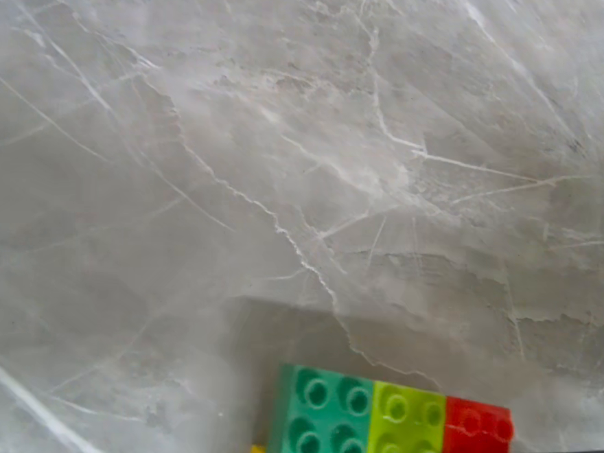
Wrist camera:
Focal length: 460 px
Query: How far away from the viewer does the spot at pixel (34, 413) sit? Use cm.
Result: 16.3
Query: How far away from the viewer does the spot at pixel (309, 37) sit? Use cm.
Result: 23.8
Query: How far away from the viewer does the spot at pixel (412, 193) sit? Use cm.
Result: 24.2
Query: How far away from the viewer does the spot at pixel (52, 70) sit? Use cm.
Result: 19.0
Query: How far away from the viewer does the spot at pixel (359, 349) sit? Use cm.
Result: 21.3
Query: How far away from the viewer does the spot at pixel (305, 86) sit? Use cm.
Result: 23.2
